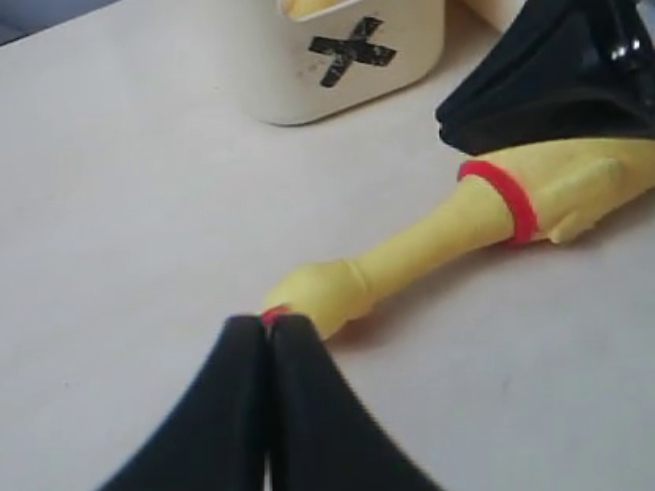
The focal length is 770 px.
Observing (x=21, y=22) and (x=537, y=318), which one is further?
(x=21, y=22)

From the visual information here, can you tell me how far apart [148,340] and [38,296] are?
0.087 metres

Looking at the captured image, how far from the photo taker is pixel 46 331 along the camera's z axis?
18.28 inches

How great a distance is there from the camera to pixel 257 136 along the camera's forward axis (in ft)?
1.759

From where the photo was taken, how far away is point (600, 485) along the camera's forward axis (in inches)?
14.58

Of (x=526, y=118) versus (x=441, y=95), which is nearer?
(x=526, y=118)

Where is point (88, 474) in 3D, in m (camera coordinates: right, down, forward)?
(-0.123, 0.117, 0.407)

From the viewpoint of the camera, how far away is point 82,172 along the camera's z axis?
543mm

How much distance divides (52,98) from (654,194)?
0.437 meters

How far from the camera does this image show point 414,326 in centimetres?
43.0

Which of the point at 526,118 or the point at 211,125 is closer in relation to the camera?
the point at 526,118

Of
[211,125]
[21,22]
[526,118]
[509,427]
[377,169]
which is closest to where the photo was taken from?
[526,118]

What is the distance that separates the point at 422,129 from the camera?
516 mm

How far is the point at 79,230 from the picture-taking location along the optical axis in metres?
0.509

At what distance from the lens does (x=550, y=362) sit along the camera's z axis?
0.407 metres

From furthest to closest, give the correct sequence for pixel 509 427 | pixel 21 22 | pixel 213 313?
1. pixel 21 22
2. pixel 213 313
3. pixel 509 427

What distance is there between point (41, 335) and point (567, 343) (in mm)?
296

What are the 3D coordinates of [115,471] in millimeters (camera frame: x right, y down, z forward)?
(-109, 115, 405)

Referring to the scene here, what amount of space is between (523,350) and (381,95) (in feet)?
0.684

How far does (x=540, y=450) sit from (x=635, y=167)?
0.157 meters

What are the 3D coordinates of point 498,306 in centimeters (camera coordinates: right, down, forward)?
(9.0, 3.1, 43.0)

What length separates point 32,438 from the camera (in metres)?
0.424

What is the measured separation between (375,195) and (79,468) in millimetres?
230
